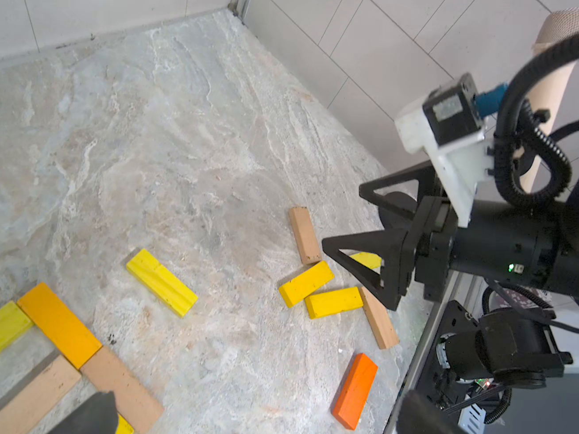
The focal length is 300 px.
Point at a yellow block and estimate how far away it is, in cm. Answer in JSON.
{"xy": [143, 264], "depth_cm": 35.2}
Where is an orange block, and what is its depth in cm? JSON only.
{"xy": [350, 404], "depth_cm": 37.5}
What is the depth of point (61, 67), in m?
0.441
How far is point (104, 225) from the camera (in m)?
0.368
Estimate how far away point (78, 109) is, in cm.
42.2
